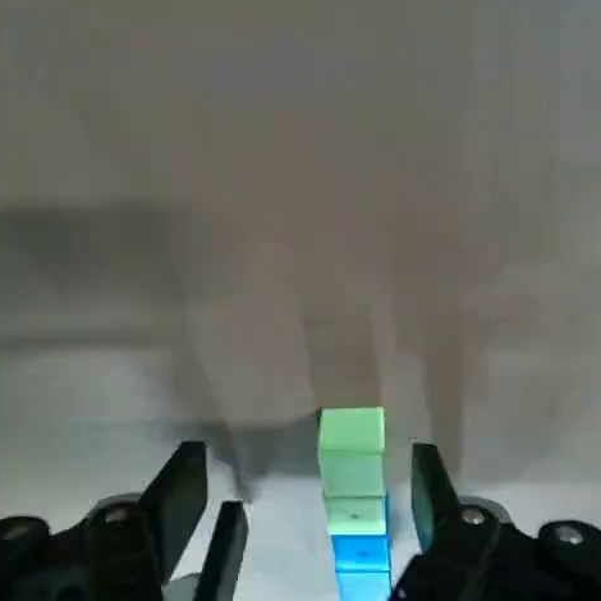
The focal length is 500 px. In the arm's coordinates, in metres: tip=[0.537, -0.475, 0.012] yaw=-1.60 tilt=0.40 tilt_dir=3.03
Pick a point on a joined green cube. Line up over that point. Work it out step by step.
Joined green cube: pixel (351, 454)
Going straight down, the gripper lands at: (314, 436)
Offset right in the picture ≈ 0.013 m
Offset up in the picture ≈ 0.012 m, after correcting for the viewing angle (in raw pixels, the point is below the landing spot)
Picture right, in the arm's axes = (cos(yaw), sin(yaw)) = (cos(-1.60), sin(-1.60)) = (-0.029, -1.000)
Picture up, in the arm's axes = (-sin(yaw), cos(yaw)) = (1.000, -0.029)
Move = offset right * picture right + offset up * picture up = 0.013 * (-0.029, -1.000) + 0.012 * (1.000, -0.029) = (0.012, -0.013) m
Target = tip + move = (0.537, -0.475) + (0.012, -0.013) = (0.549, -0.488) m
Length of the move = sqrt(0.012^2 + (-0.013)^2) = 0.018 m
Lined up already (within 0.02 m)? 0.018 < 0.02, so yes
